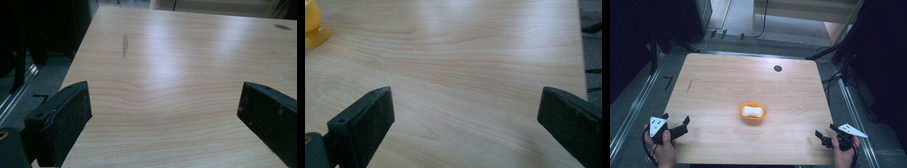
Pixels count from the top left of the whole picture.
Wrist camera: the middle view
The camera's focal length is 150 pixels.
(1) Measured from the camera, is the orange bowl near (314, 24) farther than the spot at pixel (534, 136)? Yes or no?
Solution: yes
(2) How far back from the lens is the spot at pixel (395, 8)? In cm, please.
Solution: 28.3
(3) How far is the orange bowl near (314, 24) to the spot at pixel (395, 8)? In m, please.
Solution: 0.125
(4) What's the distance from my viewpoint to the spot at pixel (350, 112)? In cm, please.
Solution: 6.4
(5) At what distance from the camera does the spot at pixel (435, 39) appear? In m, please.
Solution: 0.201
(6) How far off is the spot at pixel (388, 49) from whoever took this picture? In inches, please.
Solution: 8.1
